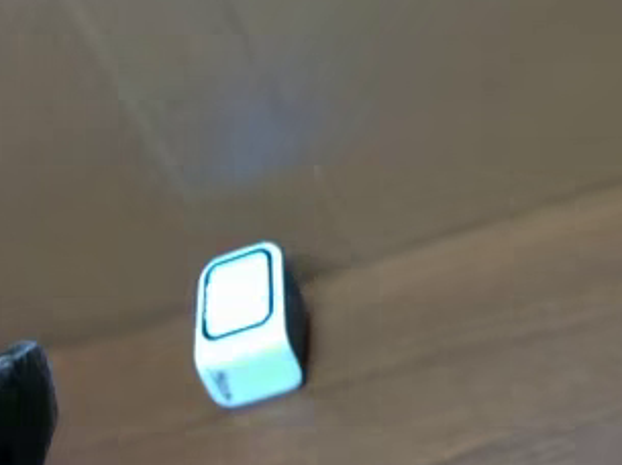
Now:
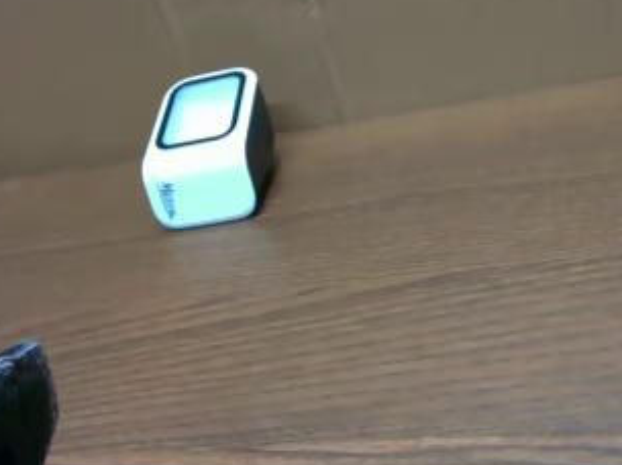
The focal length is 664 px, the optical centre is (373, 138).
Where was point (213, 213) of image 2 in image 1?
[265, 390]
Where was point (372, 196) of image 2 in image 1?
[404, 355]
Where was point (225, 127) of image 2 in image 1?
[264, 312]
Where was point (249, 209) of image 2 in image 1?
[297, 381]
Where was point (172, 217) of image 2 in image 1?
[228, 398]
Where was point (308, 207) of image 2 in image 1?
[349, 371]
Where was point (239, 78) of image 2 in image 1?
[265, 256]
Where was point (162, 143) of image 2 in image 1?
[208, 334]
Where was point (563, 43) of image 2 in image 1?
[548, 173]
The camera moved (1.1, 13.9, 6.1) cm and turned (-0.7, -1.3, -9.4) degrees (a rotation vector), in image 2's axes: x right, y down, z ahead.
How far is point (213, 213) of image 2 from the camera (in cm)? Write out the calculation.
Same point in image 1: (265, 390)
Lens distortion: small
Without the rotation = (265, 390) rotated by (0.7, 1.3, 9.4) degrees = (242, 360)
Parallax in y = 360 − 213 = 147 px
Pixels from centre = 360 − 138 = 222 px
Depth = (focal length × move down − pixels from centre × move ahead) ÷ parallax = (664 × 13.9 − 222 × 6.1) ÷ 147 = (9229.6 − 1354.2) ÷ 147 = 7875.4 ÷ 147 = 53.6 cm
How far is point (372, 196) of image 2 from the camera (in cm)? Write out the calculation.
Same point in image 1: (404, 355)
Lens distortion: small
Without the rotation = (404, 355) rotated by (0.7, 1.3, 9.4) degrees = (384, 350)
Parallax in y = 350 − 196 = 154 px
Pixels from centre = 350 − 138 = 212 px
Depth = (focal length × move down − pixels from centre × move ahead) ÷ parallax = (664 × 13.9 − 212 × 6.1) ÷ 154 = (9229.6 − 1293.2) ÷ 154 = 7936.4 ÷ 154 = 51.5 cm
